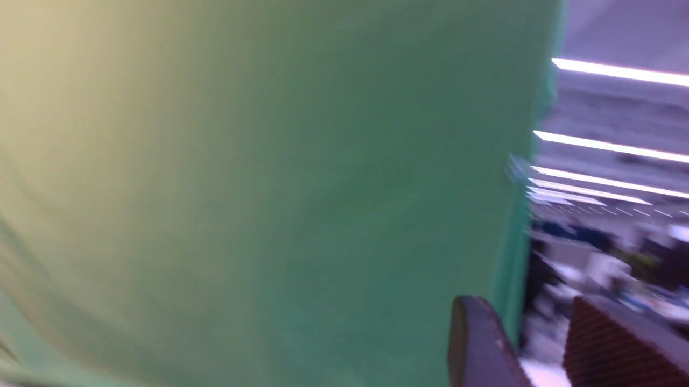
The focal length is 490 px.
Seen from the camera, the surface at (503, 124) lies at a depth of 69.8 centimeters.
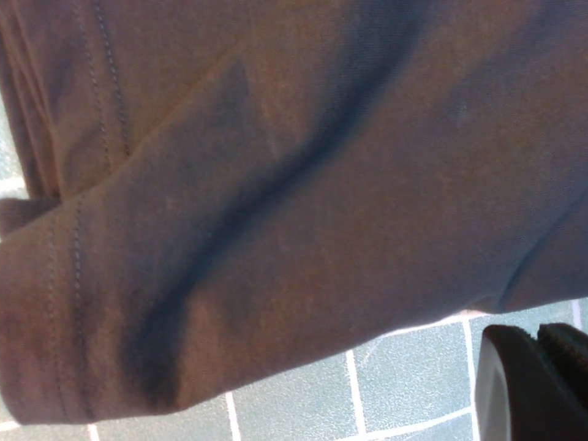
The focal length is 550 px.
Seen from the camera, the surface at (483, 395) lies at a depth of 11.4 centimeters.
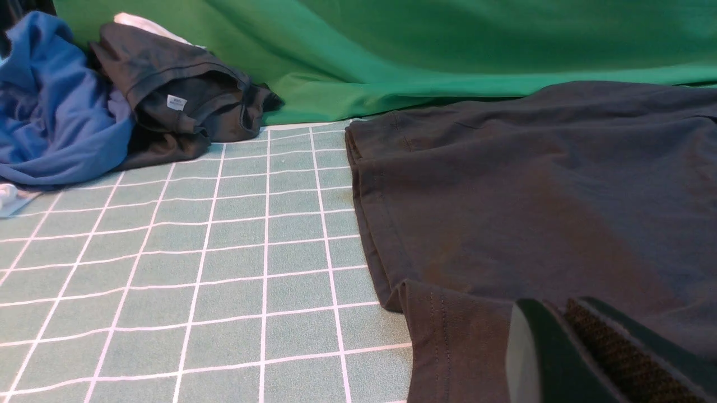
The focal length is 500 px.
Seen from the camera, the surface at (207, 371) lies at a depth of 29.8 centimeters.
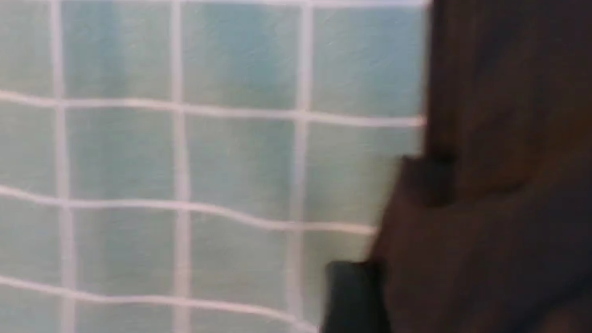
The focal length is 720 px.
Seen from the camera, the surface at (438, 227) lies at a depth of 25.8 centimeters.
